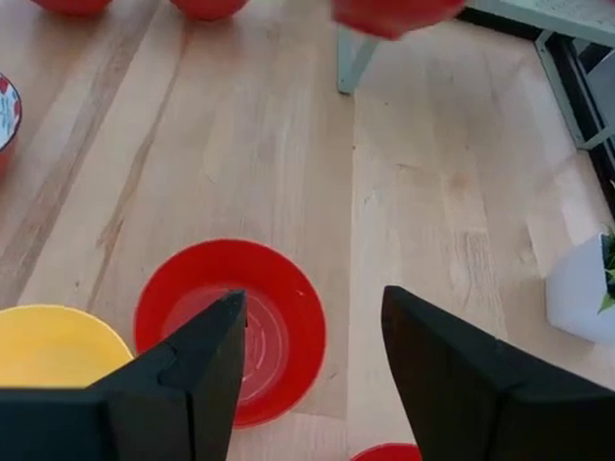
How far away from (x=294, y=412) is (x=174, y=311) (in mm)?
107

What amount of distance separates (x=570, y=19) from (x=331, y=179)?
25.5 cm

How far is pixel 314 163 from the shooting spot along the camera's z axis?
0.397m

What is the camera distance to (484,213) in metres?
0.427

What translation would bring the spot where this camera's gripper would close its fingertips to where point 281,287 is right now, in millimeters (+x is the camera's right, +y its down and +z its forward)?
(-20, 21, 182)

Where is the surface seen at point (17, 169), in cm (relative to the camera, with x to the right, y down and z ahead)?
(-23.0, -4.8, 30.6)

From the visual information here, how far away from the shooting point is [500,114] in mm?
522

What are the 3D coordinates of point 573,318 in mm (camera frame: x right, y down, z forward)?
(215, 72, 354)

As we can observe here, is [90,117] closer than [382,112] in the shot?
Yes

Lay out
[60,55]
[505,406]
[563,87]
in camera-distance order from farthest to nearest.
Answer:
1. [563,87]
2. [60,55]
3. [505,406]

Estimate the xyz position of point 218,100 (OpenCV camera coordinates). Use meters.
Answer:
(-0.089, -0.129, 0.403)

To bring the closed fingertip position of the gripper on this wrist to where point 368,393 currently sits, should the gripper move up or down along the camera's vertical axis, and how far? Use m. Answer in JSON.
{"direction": "down", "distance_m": 0.098}

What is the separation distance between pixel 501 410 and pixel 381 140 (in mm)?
400

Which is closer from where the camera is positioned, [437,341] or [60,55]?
[437,341]

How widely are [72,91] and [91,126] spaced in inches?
1.82

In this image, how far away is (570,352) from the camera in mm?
369

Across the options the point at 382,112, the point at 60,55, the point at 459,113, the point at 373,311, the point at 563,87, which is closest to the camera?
the point at 373,311

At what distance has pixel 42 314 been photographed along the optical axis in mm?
222

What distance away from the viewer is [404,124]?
1.514 ft

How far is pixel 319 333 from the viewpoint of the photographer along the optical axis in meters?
0.269

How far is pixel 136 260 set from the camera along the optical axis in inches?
11.73

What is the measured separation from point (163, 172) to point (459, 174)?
0.976 feet

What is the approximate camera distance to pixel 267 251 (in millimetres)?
283

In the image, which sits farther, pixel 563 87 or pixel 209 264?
pixel 563 87

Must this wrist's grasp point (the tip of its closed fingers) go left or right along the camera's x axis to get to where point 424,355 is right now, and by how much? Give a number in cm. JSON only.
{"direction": "right", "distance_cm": 2.2}

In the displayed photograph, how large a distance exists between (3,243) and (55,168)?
7.4 centimetres

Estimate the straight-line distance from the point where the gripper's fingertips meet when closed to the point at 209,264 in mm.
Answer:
188
